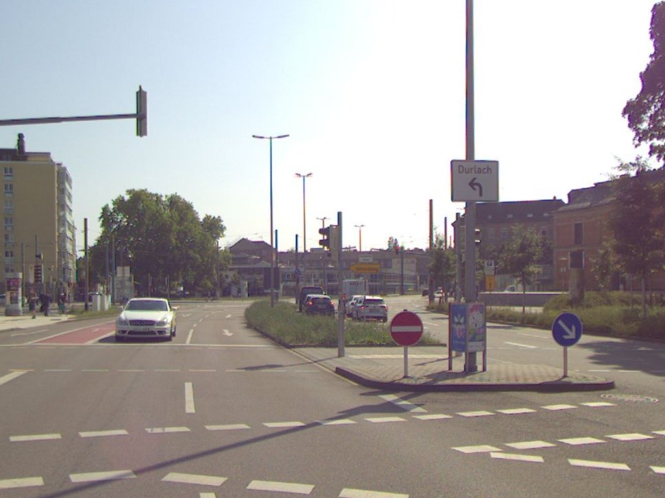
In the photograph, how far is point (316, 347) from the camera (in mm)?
17694

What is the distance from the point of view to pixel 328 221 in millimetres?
17120

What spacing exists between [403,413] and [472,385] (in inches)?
114

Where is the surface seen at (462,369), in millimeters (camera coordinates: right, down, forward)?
(2329, 2110, 12537)

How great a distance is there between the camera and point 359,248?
84.5 feet

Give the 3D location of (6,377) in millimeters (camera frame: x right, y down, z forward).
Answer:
(-5565, 2092, 10821)

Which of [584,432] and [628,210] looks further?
[628,210]

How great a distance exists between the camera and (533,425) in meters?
8.03

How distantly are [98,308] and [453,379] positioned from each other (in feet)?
121

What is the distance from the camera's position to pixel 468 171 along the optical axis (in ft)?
43.1

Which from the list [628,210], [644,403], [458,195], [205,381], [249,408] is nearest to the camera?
[249,408]

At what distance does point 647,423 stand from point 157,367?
8.19 metres

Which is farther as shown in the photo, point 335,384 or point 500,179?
point 500,179

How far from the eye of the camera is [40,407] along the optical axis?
793cm

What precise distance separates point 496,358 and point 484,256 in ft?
103

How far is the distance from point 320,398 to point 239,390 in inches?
47.9

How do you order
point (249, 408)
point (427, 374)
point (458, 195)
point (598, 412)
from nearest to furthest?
point (249, 408) → point (598, 412) → point (427, 374) → point (458, 195)

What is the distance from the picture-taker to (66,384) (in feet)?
33.1

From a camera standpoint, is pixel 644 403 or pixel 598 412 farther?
pixel 644 403

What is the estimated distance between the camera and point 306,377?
11758 millimetres

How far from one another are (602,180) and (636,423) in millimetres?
22510

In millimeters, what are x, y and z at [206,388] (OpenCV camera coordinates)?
(-1944, 2069, 10101)

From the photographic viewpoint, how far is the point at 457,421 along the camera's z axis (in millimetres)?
8086
